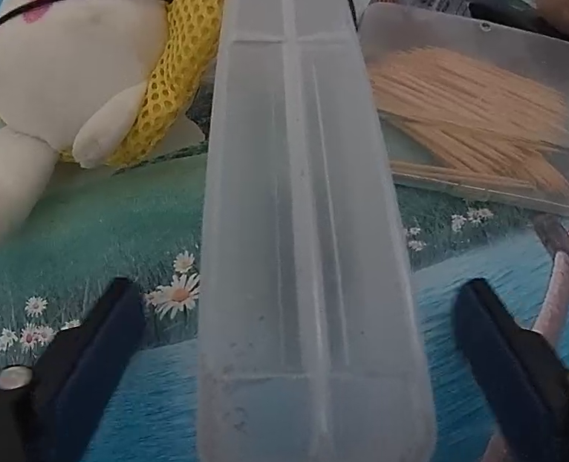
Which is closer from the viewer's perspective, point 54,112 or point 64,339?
point 64,339

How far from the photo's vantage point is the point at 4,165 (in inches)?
4.58

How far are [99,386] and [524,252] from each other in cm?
12.4

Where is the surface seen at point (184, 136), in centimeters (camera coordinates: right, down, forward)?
(-3.5, -3.3, 15.6)

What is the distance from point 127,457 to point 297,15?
0.382 feet

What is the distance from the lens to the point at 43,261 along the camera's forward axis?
13.1cm

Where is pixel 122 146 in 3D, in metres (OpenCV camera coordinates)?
(-0.044, -0.022, 0.116)

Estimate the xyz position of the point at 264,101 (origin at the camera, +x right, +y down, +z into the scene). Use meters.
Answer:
(-0.004, -0.025, 0.084)

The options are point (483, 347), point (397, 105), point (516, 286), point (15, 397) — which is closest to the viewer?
point (15, 397)

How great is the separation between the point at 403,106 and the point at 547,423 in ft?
0.366

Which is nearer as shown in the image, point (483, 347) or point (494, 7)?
point (483, 347)

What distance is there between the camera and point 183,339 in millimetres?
119

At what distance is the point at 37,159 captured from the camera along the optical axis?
121mm

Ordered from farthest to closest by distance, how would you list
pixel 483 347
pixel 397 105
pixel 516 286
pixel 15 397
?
pixel 397 105 → pixel 516 286 → pixel 483 347 → pixel 15 397

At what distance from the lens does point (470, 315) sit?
10.4 centimetres

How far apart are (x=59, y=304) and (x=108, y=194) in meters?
0.040

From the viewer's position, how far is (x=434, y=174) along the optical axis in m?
0.139

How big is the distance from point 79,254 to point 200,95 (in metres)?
0.075

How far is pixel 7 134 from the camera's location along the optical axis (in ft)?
0.403

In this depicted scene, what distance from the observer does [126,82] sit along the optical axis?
4.53 inches

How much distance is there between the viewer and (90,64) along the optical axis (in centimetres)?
11.0

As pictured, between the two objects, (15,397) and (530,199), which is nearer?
(15,397)

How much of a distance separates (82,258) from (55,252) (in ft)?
0.035
